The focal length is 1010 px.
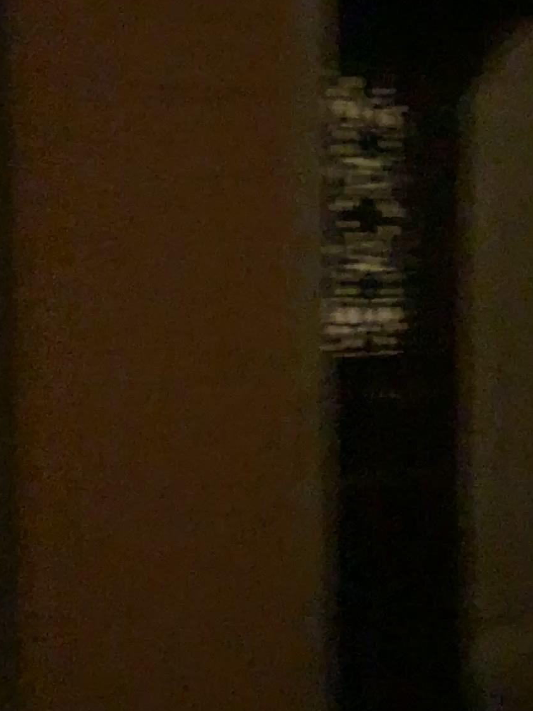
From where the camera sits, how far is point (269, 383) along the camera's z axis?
1.82 m

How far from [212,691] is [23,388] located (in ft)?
2.21

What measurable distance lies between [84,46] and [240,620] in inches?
38.9

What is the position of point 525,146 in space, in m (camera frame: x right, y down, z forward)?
(0.73, -0.59, 2.86)

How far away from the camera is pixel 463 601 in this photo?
2.88 meters

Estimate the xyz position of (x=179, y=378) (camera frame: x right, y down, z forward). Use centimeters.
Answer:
(-14, 4, 163)

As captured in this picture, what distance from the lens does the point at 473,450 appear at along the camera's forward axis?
9.50 ft

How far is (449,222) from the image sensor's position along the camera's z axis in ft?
9.08

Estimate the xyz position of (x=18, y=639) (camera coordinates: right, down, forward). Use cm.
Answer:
(-34, 38, 136)

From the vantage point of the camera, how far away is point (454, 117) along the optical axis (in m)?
2.76

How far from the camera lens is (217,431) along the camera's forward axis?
1.71 meters

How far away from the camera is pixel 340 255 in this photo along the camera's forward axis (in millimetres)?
2033

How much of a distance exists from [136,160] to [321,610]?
0.95m

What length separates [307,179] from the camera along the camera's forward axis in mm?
1902

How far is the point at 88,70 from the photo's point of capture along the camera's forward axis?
1.46 m

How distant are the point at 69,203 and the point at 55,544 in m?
0.49
